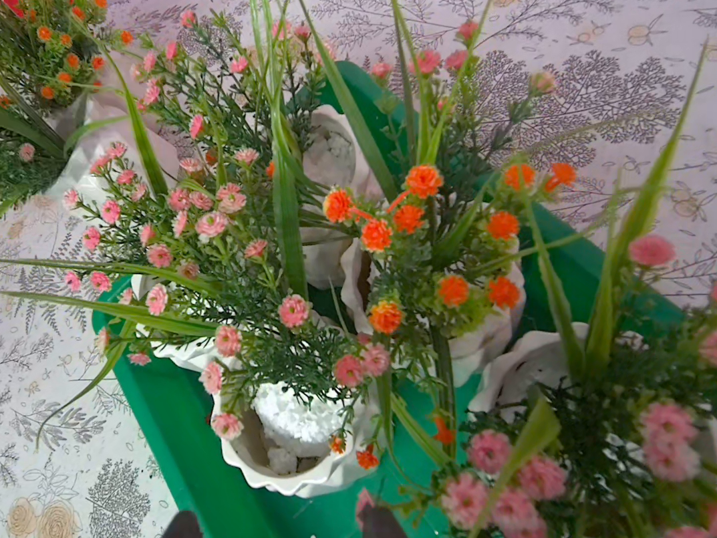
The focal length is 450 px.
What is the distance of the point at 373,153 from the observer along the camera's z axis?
19.8 cm

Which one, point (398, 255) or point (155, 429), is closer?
point (398, 255)

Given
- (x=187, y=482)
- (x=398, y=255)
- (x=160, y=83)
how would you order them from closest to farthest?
1. (x=398, y=255)
2. (x=160, y=83)
3. (x=187, y=482)

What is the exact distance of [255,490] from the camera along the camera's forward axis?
0.945ft

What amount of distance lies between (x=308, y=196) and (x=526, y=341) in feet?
0.36

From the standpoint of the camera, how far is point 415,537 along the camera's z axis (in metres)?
0.26

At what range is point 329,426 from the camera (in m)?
0.23

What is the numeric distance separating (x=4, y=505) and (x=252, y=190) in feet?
1.20

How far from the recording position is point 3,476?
1.105 ft

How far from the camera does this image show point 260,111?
209 millimetres

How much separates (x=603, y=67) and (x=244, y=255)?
0.951 ft

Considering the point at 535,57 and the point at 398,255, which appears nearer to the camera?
the point at 398,255

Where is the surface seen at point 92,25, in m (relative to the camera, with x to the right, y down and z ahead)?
(-0.198, -0.169, 0.308)

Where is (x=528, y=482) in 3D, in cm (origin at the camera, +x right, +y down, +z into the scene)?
(4.1, 5.0, 12.1)

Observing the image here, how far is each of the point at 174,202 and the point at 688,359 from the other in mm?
192

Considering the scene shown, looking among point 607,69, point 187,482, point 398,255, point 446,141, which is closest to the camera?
point 398,255

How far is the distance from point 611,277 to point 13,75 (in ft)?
1.16

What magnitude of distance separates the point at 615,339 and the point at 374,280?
0.268 ft

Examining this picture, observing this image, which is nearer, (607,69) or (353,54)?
(607,69)

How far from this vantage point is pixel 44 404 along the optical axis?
35.1cm

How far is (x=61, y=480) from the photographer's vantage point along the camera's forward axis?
1.064ft

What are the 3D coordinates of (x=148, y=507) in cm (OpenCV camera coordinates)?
(-15.6, 16.4, 30.3)

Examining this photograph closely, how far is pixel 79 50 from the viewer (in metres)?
0.30
